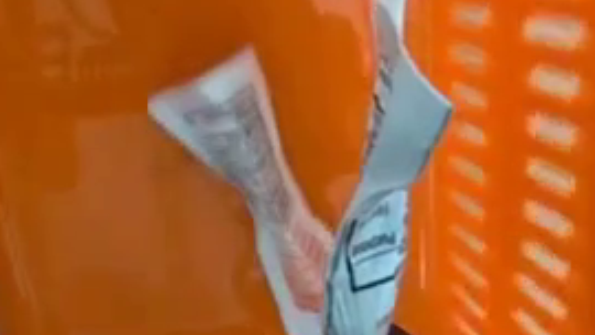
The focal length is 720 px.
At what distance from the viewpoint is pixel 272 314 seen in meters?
0.152

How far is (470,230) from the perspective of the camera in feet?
0.451

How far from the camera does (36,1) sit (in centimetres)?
12.7

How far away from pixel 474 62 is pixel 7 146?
0.087 m

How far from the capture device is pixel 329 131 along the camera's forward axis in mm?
141

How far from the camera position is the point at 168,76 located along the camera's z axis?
134 mm

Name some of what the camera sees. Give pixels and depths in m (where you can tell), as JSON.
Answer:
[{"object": "orange basket", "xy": [27, 161], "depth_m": 0.135}, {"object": "packet", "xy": [382, 195]}]

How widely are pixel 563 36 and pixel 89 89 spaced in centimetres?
8.2

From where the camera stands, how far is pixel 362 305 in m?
0.092

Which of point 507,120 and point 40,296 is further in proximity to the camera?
point 40,296

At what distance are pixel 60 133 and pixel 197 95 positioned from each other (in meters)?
0.027

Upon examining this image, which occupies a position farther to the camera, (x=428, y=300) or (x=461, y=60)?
(x=428, y=300)

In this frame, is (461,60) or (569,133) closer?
(569,133)

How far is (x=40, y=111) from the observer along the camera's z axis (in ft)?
0.436

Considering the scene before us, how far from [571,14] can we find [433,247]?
0.065 m

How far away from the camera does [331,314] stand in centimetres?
9.4

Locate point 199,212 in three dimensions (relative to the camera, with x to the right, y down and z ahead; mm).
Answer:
(-20, 9, 143)

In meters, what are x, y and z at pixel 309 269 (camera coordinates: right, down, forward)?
(0.002, 0.021, 0.147)
